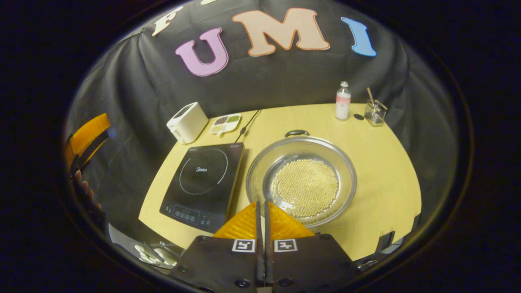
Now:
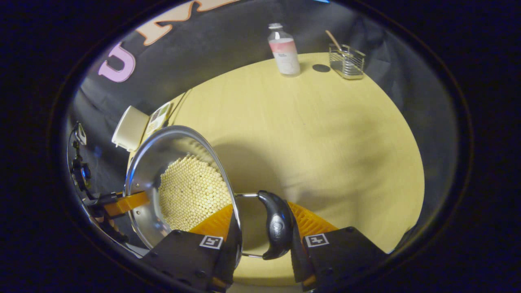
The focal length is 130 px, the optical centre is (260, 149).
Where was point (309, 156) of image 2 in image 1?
[357, 163]
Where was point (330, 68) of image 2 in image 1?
[364, 117]
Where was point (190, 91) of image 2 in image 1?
[261, 111]
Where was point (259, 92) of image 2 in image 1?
[323, 126]
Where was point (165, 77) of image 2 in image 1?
[244, 91]
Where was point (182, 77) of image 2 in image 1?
[259, 98]
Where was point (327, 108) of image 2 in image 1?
[363, 141]
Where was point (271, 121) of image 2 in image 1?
[335, 144]
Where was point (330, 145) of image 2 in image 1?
[366, 159]
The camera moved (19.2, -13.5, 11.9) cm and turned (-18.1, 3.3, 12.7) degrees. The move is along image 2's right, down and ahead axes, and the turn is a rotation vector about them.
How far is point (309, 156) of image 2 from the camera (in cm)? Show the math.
In image 1: (357, 163)
Lens distortion: too large to triangulate
Estimated depth ≈ 21.7 cm
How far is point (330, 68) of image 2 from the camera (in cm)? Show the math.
In image 1: (364, 117)
Lens distortion: too large to triangulate
Estimated depth ≈ 28.3 cm
